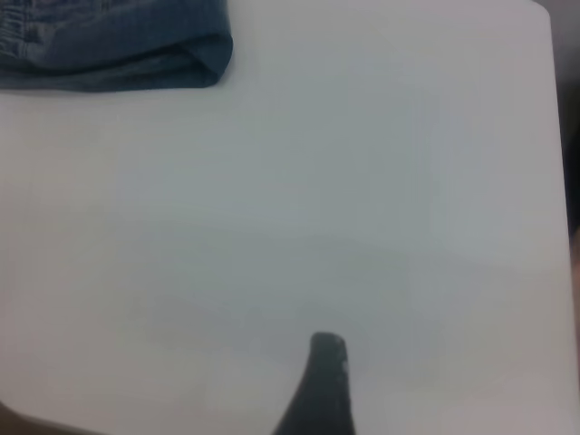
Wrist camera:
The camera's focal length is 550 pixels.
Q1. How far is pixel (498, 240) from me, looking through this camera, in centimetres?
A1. Approx. 48.6cm

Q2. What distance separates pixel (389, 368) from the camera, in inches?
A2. Approx. 16.7in

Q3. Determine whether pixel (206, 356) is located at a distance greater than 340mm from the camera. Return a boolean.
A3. True

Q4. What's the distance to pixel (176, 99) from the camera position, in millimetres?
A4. Approx. 560mm

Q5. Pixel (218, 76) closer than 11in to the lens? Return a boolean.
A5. False

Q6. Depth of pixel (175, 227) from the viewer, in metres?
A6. Approx. 0.481m

